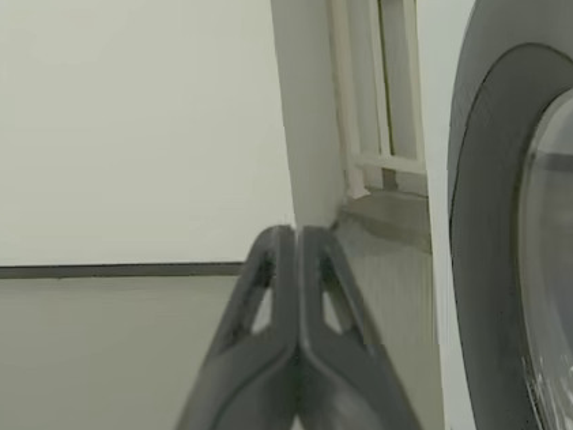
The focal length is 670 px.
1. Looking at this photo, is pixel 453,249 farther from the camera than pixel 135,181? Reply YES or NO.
NO
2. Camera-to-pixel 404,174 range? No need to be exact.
6ft
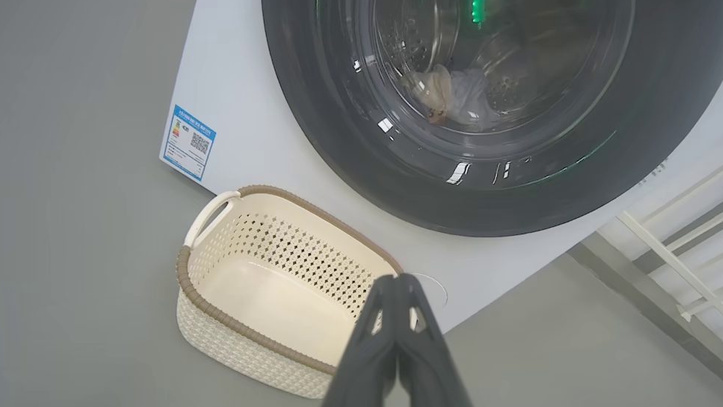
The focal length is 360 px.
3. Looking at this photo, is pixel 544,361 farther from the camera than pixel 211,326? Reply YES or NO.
YES
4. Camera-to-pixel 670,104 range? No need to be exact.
1ft
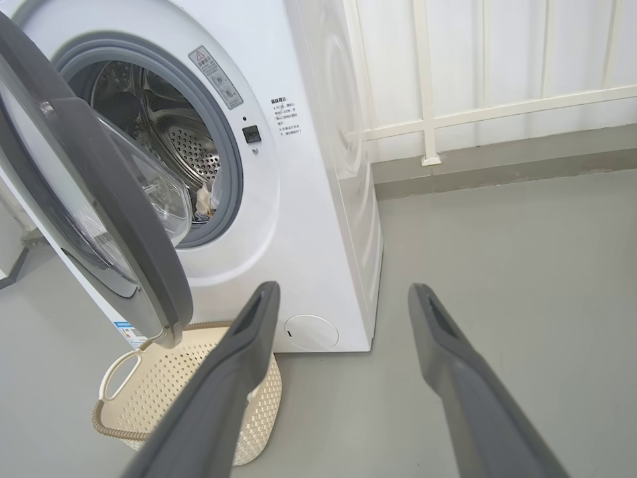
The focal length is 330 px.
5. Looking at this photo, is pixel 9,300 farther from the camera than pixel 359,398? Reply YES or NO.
YES
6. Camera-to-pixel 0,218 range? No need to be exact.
5ft
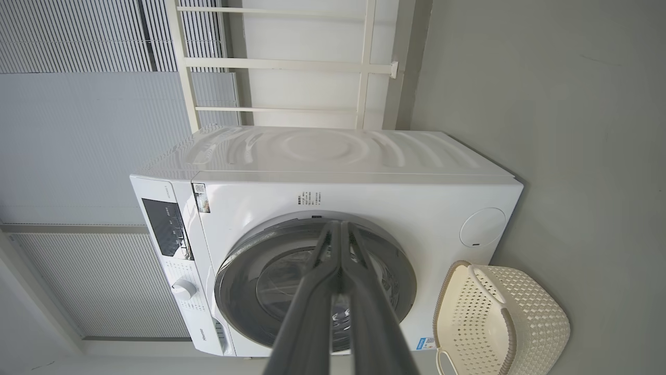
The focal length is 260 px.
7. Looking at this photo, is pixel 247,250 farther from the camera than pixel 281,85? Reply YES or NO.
NO
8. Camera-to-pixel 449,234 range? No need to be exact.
2ft
